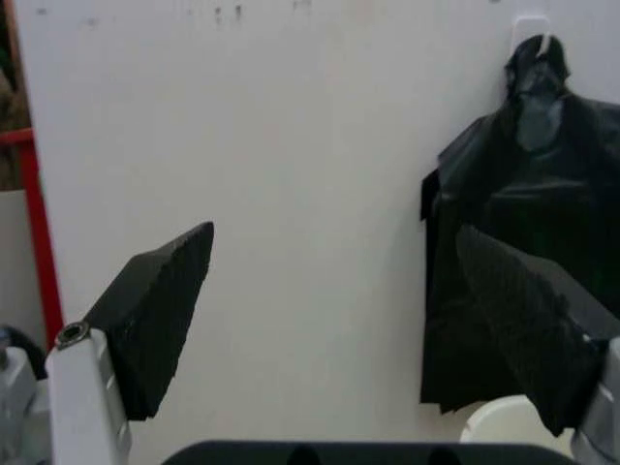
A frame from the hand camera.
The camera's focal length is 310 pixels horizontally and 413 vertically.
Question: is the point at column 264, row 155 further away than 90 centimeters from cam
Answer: no

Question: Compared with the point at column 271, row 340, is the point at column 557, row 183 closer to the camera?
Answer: yes

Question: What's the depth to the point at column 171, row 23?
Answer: 46.6 centimeters

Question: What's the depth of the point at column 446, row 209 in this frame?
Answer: 45.4 centimeters

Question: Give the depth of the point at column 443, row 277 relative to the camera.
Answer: 46.9 centimeters

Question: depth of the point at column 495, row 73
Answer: 47.2 centimeters

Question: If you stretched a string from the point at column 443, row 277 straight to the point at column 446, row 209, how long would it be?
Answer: 7.7 centimeters

